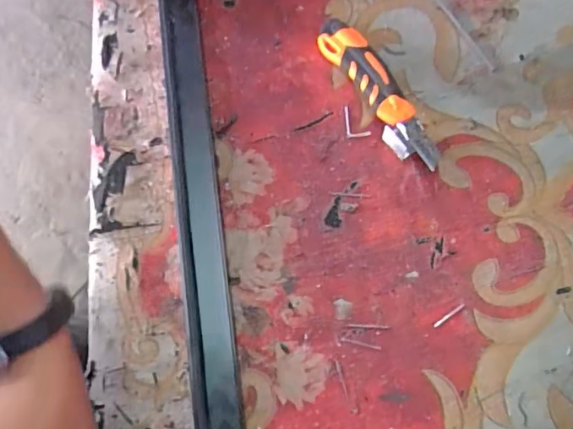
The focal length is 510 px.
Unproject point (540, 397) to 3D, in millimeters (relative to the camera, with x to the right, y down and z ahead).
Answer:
(218, 157, 442)

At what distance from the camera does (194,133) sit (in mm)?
524

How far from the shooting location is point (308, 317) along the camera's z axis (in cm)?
46.7

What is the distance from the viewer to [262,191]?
1.655 feet

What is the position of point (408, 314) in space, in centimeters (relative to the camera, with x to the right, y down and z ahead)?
(11.1, 9.1, 46.6)

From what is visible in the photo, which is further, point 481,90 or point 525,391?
point 481,90

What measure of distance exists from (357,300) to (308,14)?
0.32m

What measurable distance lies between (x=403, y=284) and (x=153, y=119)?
11.90 inches

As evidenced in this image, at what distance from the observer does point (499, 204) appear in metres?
0.50

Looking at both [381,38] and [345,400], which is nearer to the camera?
[345,400]

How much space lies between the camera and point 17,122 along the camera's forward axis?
1.41 metres

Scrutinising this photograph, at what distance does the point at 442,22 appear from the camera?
56.6 cm

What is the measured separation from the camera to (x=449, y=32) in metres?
0.56

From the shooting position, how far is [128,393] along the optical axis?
0.45 metres

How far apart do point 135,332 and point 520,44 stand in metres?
0.49

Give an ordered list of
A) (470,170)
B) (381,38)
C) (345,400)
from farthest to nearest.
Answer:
1. (381,38)
2. (470,170)
3. (345,400)

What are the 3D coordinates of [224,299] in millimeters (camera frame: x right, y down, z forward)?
(-57, 78, 474)

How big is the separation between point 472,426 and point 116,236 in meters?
0.36

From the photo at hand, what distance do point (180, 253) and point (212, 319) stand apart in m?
0.07

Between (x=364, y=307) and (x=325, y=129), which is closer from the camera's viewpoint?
(x=364, y=307)

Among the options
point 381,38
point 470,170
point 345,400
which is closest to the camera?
point 345,400

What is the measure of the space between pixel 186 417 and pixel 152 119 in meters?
0.29

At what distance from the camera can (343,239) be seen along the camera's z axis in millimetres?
489
